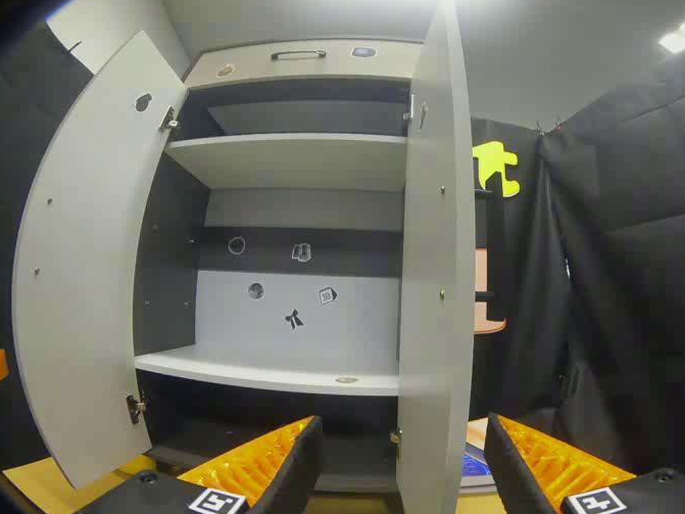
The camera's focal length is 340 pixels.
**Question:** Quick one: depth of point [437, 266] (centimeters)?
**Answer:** 27.3

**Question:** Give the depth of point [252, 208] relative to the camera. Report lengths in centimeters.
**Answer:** 79.3

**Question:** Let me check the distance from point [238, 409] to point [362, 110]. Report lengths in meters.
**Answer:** 0.831

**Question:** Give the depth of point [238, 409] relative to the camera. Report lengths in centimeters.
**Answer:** 69.0

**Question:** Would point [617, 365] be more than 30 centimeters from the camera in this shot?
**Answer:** Yes.

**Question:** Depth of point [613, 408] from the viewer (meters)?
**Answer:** 0.567

